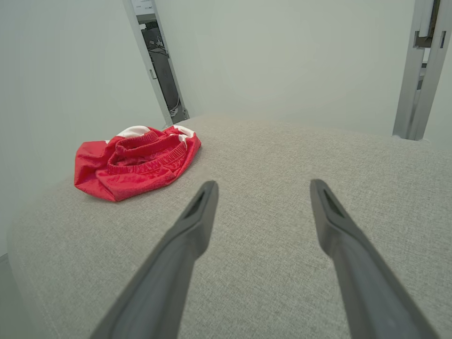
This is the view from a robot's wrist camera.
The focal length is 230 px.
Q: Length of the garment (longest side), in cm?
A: 19.9 cm
